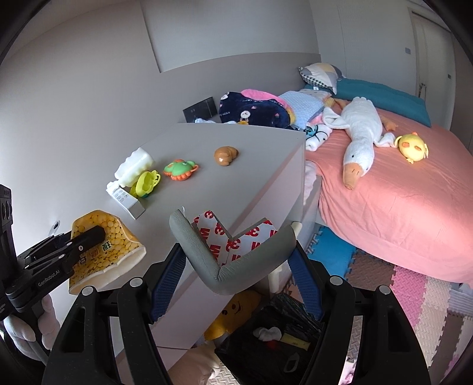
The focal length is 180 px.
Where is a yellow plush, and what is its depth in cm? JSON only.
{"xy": [239, 310], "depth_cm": 70.5}
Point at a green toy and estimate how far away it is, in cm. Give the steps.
Position in the image: (179, 170)
Opposite edges: (171, 178), (188, 160)
Size in pixels = √((188 − 171)² + (178 − 160)²) = 25 px
Physical size ≈ 4.4 cm
Depth = focal length × physical size ÷ size in pixels = 180 × 4.4 ÷ 25 = 31.7 cm
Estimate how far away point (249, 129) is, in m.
0.436
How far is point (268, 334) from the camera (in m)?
0.615
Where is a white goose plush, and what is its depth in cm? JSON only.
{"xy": [358, 118], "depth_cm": 73.8}
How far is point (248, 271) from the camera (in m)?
0.087
